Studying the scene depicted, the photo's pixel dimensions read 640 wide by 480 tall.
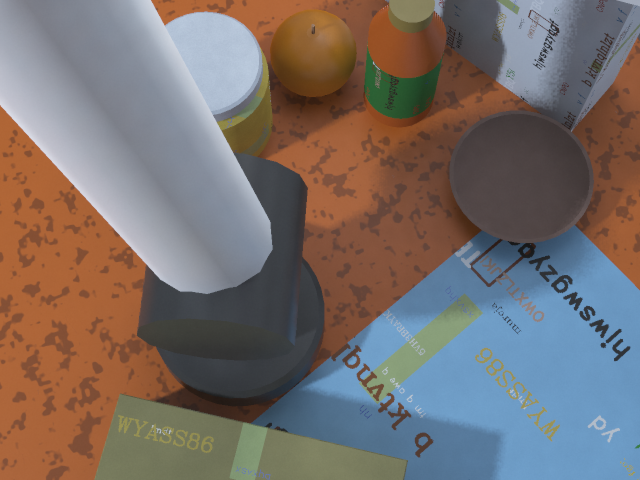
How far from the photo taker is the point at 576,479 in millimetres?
744

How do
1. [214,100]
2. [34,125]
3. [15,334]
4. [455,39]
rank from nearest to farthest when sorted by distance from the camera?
[34,125] → [214,100] → [15,334] → [455,39]

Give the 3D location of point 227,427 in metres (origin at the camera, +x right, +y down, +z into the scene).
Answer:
(-0.059, 0.119, 0.699)

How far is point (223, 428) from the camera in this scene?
0.70 meters

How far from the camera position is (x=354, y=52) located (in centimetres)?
81.1

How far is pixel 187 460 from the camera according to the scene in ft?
2.27

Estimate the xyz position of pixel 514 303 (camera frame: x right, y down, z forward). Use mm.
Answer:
(139, 45, 787)

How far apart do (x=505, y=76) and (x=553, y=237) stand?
0.444ft

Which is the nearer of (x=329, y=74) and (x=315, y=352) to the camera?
(x=315, y=352)

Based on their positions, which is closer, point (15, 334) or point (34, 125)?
point (34, 125)

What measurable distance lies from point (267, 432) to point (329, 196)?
0.20 meters

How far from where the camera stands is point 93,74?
1.254 feet

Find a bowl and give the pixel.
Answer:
(521, 176)

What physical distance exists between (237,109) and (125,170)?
0.980ft

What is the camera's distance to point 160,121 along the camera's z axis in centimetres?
43.2

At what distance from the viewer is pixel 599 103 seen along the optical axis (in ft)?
2.76

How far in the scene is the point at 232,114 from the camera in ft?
2.43

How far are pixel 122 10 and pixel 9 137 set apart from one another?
484 millimetres
